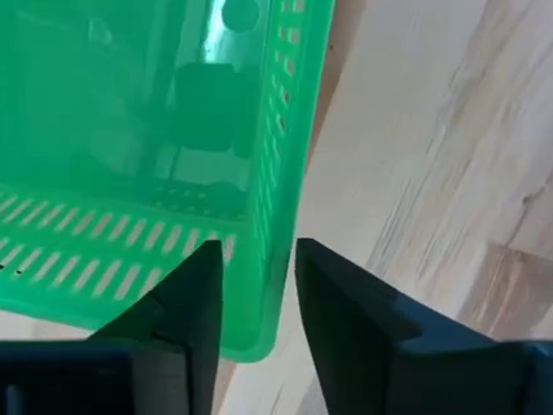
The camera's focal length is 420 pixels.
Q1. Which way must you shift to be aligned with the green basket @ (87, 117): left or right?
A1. left

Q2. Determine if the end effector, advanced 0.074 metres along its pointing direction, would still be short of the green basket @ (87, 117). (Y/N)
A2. Y

